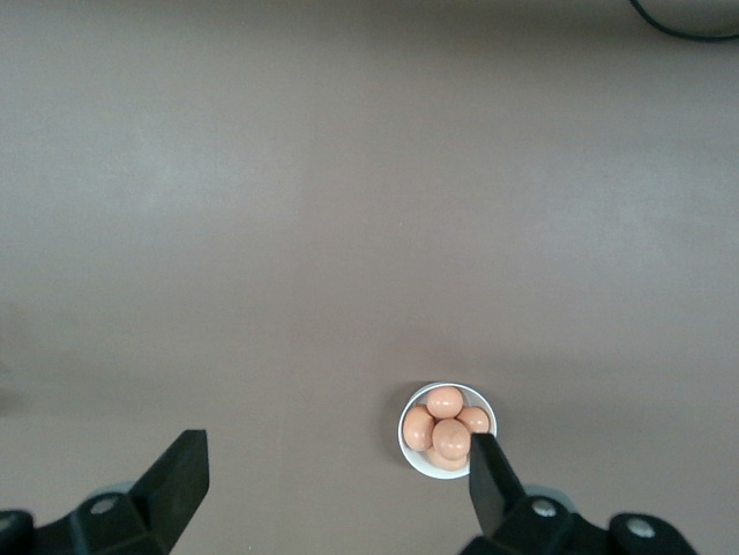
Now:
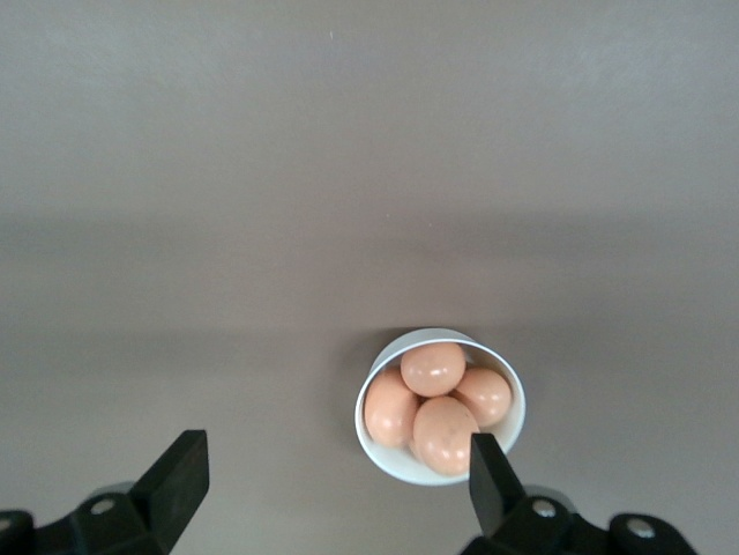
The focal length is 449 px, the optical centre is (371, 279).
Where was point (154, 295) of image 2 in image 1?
[289, 351]
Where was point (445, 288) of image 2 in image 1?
[452, 359]
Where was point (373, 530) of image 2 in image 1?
[399, 522]
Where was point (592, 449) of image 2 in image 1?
[543, 472]
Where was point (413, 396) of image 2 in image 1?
[432, 418]
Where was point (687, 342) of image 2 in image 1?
[596, 403]
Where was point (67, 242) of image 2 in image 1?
[248, 318]
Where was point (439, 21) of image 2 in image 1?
[453, 223]
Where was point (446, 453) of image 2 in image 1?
[451, 447]
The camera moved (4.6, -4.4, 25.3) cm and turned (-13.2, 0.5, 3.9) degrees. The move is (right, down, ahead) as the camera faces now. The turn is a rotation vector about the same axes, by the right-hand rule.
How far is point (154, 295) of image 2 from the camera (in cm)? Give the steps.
Match in image 1: (289, 351)
Lens distortion: small
With the camera's turn undone = (289, 351) rotated by (13.2, -0.5, -3.9) degrees = (287, 252)
Parallax in x = 287 − 154 = 133 px
Pixels from centre = 287 − 371 = -84 px
Depth = (focal length × move right − pixels from centre × move ahead) ÷ parallax = (449 × 4.6 − (-84) × 25.3) ÷ 133 = (2065.4 − (-2125.2)) ÷ 133 = 4190.6 ÷ 133 = 31.5 cm
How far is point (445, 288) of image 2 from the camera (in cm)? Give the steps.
Match in image 1: (452, 359)
Lens distortion: small
With the camera's turn undone = (452, 359) rotated by (13.2, -0.5, -3.9) degrees = (449, 249)
Parallax in y = 249 − 288 = -39 px
Pixels from centre = 249 − 279 = -30 px
Depth = (focal length × move down − pixels from centre × move ahead) ÷ parallax = (449 × (-4.4) − (-30) × 25.3) ÷ (-39) = (-1975.6 − (-759)) ÷ (-39) = -1216.6 ÷ (-39) = 31.2 cm
